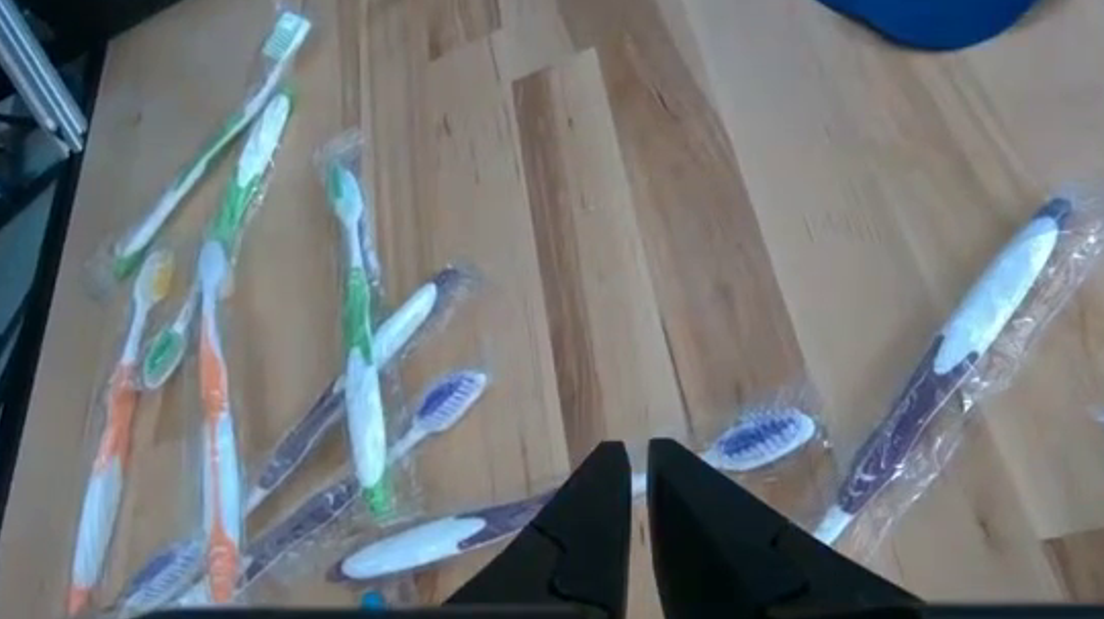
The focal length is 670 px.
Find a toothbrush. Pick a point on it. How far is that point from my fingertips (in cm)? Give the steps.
Where the fingertips would meet: pixel (648, 461), depth ≈ 10.9 cm
Toothbrush: pixel (154, 276), depth ≈ 35.1 cm
Ahead = object depth - fingertip depth = 35.1 - 10.9 = 24.2 cm
Right of the fingertips ≈ -24.0 cm
Down from the fingertips ≈ -5.7 cm
Total distance = √(ahead² + right² + down²) = √(24.2² + (-24.0)² + (-5.7)²) = 34.6 cm
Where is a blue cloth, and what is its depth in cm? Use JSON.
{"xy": [935, 15], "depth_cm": 24.8}
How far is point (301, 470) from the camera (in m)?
0.27
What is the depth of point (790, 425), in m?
0.21
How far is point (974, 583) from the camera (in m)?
0.18
